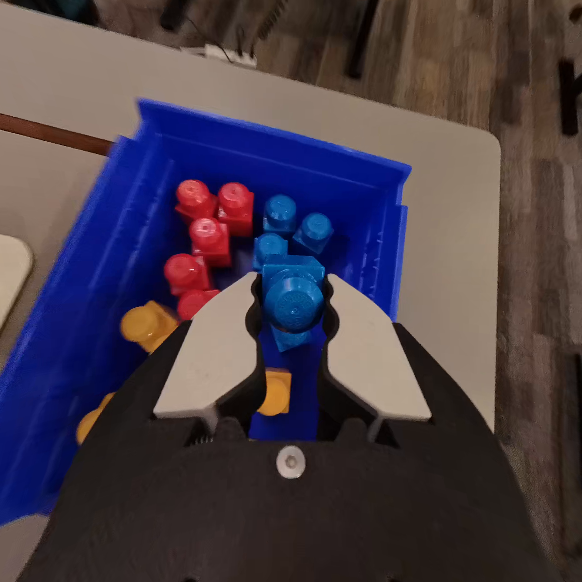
[request] Give me the range from the camera to point (314, 242). Use inches.
[reply] ~8.8 inches
[request] Is point (448, 6) located more distant from the camera compared to point (50, 55)? (Y/N)
[reply] Y
[request] Which object lies further away from the lens, point (346, 117) or point (19, 461)?
[reply] Point (346, 117)
